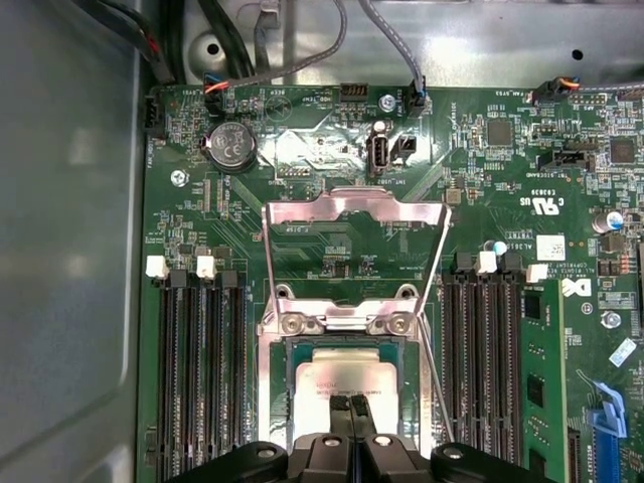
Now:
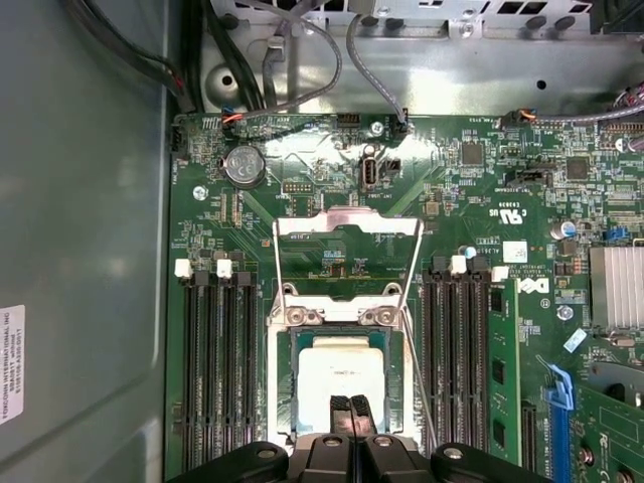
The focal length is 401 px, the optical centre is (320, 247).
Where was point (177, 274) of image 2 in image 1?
[149, 273]
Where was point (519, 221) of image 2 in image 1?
[555, 212]
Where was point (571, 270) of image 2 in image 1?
[617, 269]
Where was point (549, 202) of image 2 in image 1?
[591, 190]
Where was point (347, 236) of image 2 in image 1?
[353, 230]
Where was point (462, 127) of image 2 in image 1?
[487, 101]
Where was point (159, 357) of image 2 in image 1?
[129, 373]
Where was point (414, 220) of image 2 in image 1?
[438, 205]
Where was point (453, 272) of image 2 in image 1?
[480, 271]
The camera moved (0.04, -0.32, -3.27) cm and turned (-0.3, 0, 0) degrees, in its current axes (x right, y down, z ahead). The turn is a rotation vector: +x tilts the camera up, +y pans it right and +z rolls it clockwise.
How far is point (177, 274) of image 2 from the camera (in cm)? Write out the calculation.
Same point in image 1: (149, 273)
Lens distortion: small
With the camera's turn undone = (149, 273) rotated by (0.3, 0, 0) degrees = (149, 271)
Shift in x = 149 - 177 = -28 px
Pixels from centre = 149 - 320 = -171 px
Depth = (focal length * move right - pixels from centre * move ahead) / shift = (401 * 0.04 - (-171) * (-3.27)) / (-28) = (16.04 - 559.17) / (-28) = -543.13 / (-28) = 19.4 cm
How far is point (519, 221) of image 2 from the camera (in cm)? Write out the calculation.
Same point in image 1: (555, 212)
Lens distortion: small
With the camera's turn undone = (555, 212) rotated by (0.3, 0, 0) degrees = (555, 210)
Shift in x = 555 - 519 = 36 px
Pixels from centre = 555 - 320 = 235 px
Depth = (focal length * move right - pixels from centre * move ahead) / shift = (401 * 0.04 - 235 * (-3.27)) / 36 = (16.04 - (-768.45)) / 36 = 784.49 / 36 = 21.8 cm
